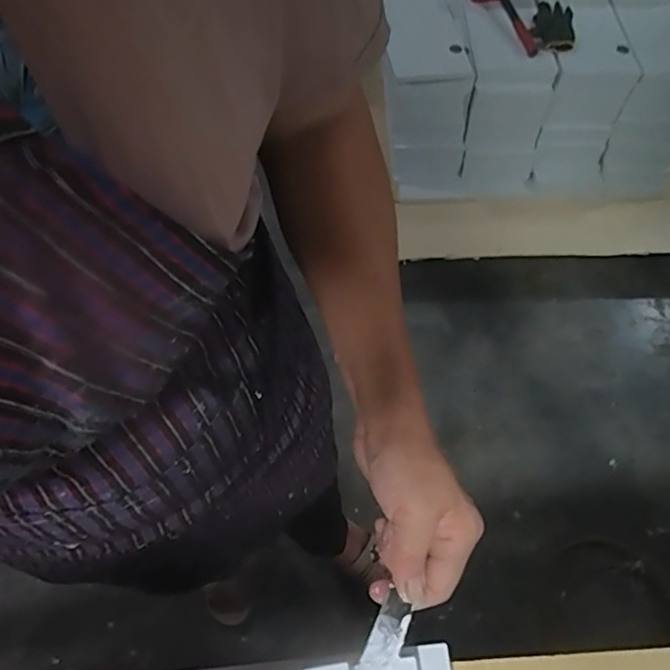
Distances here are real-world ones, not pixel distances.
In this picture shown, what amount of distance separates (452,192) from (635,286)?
1.831 ft

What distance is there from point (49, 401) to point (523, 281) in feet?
4.769

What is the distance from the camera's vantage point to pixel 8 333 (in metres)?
0.180

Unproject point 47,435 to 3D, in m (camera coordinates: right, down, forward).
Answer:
(-0.117, 0.041, 0.226)

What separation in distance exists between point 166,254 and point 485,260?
54.10 inches

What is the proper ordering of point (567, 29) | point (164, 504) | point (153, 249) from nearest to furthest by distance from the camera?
point (153, 249)
point (164, 504)
point (567, 29)

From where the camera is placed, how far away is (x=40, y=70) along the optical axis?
17.2cm

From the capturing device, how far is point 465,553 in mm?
321

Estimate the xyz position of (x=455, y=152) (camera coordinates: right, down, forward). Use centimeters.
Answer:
(33.2, -49.9, 153.1)

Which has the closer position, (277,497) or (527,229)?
(277,497)

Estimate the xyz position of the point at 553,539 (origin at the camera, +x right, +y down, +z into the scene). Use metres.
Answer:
(0.496, 0.463, 1.211)

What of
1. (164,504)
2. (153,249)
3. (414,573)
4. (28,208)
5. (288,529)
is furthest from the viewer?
(288,529)

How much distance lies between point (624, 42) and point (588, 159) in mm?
279

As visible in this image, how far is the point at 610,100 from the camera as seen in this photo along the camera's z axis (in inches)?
56.79

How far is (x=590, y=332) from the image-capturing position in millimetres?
1484

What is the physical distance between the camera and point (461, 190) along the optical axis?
5.106ft

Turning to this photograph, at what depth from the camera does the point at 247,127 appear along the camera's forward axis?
9.42 inches

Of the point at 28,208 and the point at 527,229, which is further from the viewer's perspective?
the point at 527,229

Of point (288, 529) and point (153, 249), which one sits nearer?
point (153, 249)

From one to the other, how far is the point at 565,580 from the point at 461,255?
0.840 m

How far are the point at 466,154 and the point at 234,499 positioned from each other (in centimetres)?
125.6

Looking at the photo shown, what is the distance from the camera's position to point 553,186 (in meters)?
1.543

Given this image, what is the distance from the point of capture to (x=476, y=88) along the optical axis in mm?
1418
